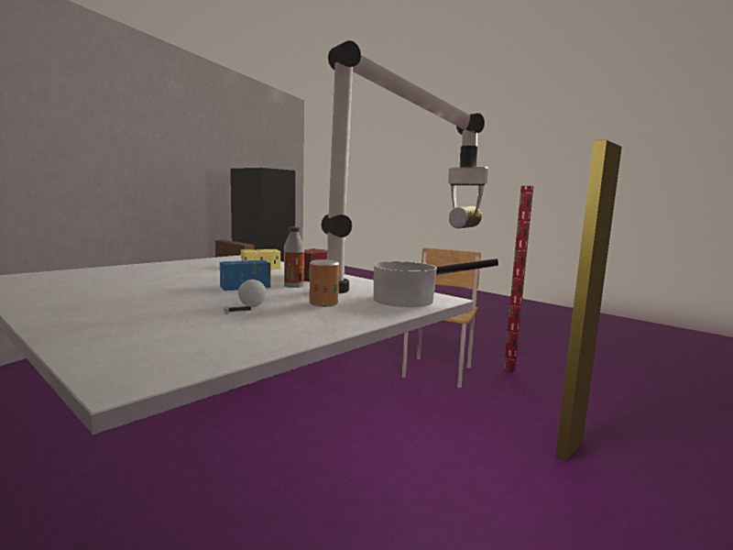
depth of the can at <464, 217>
[meters]
About 1.49 m.
depth of the spot at pixel <61, 485>
[meters]
About 1.81 m.
depth of the pot at <414, 283>
[meters]
About 1.13 m.
